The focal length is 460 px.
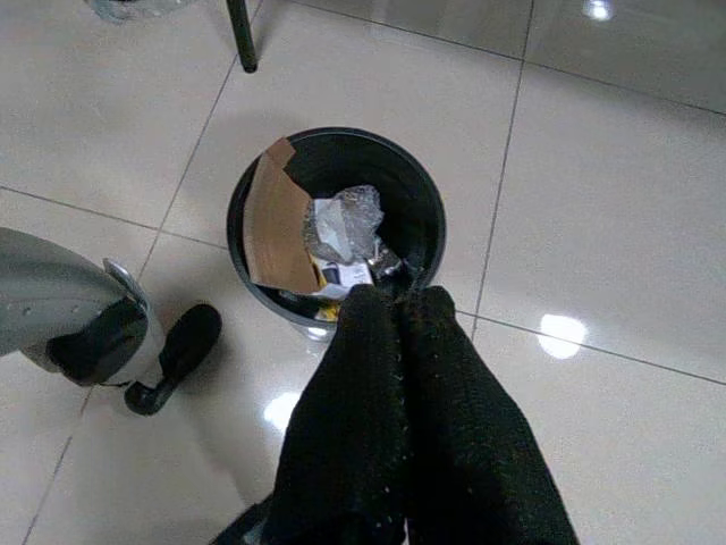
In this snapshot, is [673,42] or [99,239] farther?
[673,42]

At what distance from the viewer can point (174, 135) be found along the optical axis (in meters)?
0.816

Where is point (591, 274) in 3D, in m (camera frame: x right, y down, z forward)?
(0.396, 0.012, 0.786)

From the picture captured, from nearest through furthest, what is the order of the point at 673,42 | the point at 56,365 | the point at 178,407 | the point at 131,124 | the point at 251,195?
the point at 56,365 < the point at 251,195 < the point at 178,407 < the point at 131,124 < the point at 673,42

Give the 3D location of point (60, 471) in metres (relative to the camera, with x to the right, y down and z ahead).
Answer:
(-0.421, 0.287, 0.646)

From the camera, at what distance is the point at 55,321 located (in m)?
0.329

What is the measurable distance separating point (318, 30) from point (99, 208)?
1.732 ft

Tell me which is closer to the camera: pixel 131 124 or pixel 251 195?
pixel 251 195

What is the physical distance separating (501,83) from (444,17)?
188 mm

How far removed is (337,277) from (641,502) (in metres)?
0.565

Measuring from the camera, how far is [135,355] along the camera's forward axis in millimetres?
429

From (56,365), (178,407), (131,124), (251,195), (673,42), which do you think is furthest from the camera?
(673,42)

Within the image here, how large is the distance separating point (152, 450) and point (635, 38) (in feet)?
3.859

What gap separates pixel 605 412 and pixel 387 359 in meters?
0.784

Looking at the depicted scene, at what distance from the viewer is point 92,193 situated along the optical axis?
0.775m

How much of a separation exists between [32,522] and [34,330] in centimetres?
49.0

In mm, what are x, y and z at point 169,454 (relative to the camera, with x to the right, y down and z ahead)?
(-275, 270, 659)

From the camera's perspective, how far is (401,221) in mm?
637

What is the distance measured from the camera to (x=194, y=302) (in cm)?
72.8

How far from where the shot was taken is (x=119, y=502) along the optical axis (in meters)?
0.639

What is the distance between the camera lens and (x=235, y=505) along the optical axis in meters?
0.645

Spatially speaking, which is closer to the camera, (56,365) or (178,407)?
(56,365)

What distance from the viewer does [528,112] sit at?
0.876 metres
